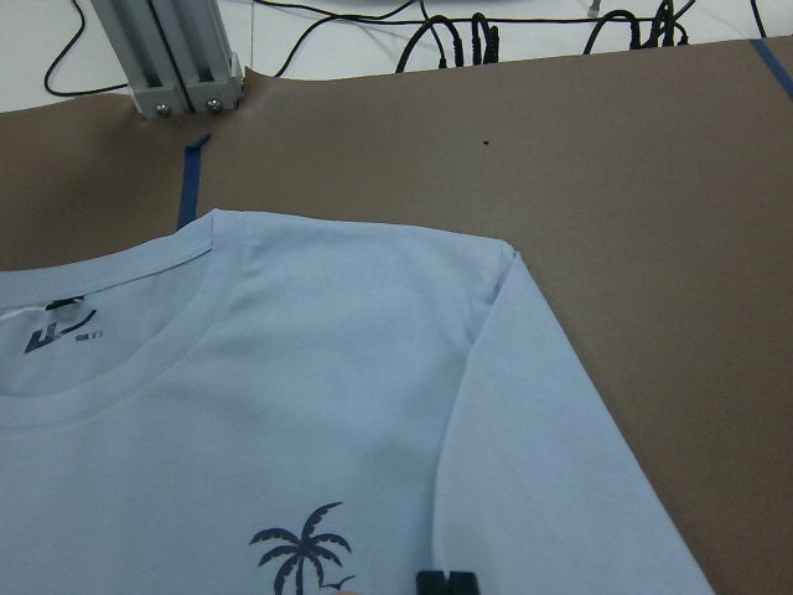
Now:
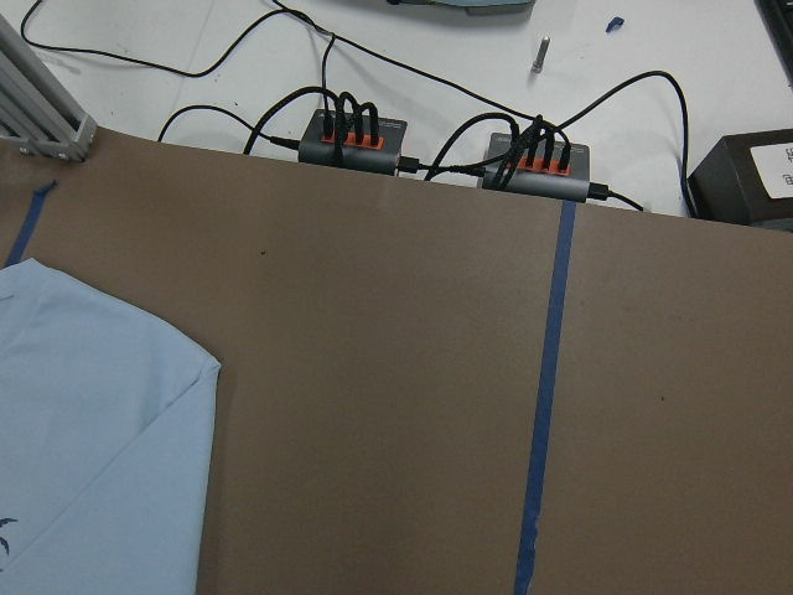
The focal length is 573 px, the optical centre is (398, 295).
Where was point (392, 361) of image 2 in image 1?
[691, 197]
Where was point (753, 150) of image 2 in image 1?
out of view
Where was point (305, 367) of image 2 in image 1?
[604, 227]
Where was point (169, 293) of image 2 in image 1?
[403, 201]
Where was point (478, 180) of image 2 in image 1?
hidden
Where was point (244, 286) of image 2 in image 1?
[486, 175]
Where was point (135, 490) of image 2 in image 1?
[486, 408]
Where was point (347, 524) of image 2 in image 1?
[764, 362]
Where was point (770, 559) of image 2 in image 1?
out of view
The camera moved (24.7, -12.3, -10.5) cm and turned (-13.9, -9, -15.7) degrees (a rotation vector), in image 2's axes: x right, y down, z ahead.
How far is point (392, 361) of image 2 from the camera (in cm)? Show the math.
Same point in image 1: (691, 197)
Lens distortion: small
With the camera's turn undone = (691, 197) rotated by (13.9, 9, 15.7) degrees = (878, 141)
Shift in x = 878 - 392 = 486 px
Pixels from centre = 878 - 398 = 480 px
Depth = (focal length * move right - pixels from centre * move ahead) / shift = (573 * 24.7 - 480 * (-10.5)) / 486 = (14153.1 - (-5040)) / 486 = 19193.1 / 486 = 39.5 cm
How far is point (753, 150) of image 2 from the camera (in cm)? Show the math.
Same point in image 1: out of view, so can't triangulate
Depth ≈ 47.3 cm
